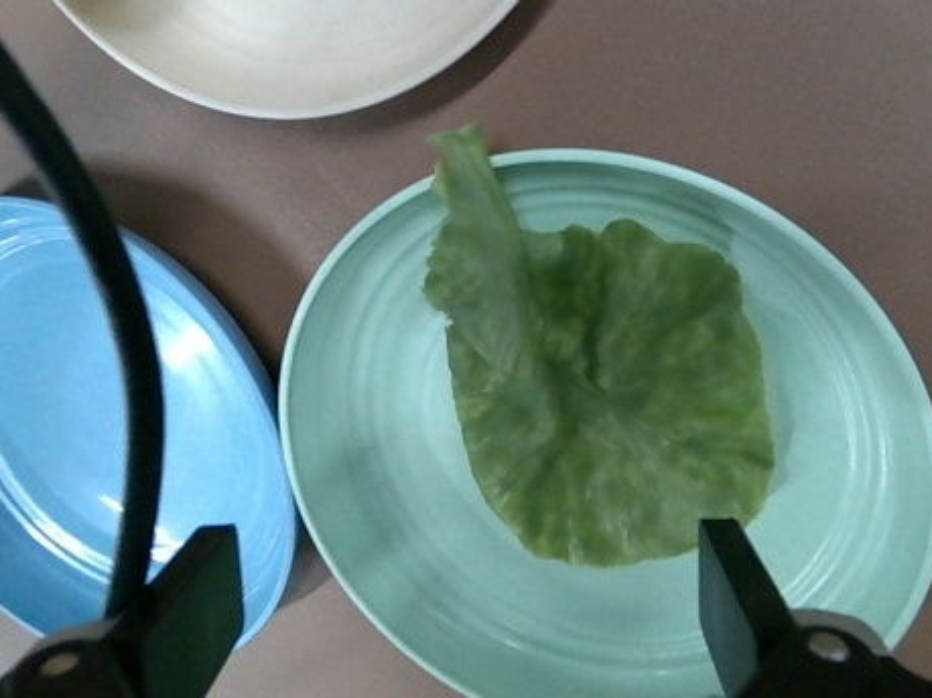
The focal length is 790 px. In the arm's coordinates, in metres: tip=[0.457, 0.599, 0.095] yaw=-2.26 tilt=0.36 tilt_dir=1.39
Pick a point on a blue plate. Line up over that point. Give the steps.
Blue plate: at (13, 404)
Where the gripper would land: (567, 375)
Offset right in the picture ≈ -0.238 m
Offset up in the picture ≈ -0.050 m
Picture right, in the arm's axes = (cos(yaw), sin(yaw)) = (cos(-2.26), sin(-2.26)) = (-0.636, -0.772)
Picture up, in the arm's axes = (-sin(yaw), cos(yaw)) = (0.772, -0.636)
Move = offset right × picture right + offset up × picture up = -0.238 × (-0.636, -0.772) + (-0.050) × (0.772, -0.636) = (0.113, 0.216) m
Goal = tip + move = (0.457, 0.599) + (0.113, 0.216) = (0.570, 0.815) m
Distance to move = √(0.113² + 0.216²) = 0.244 m
Lined up to begin with (within 0.02 m)? 0.244 ≥ 0.02, so no
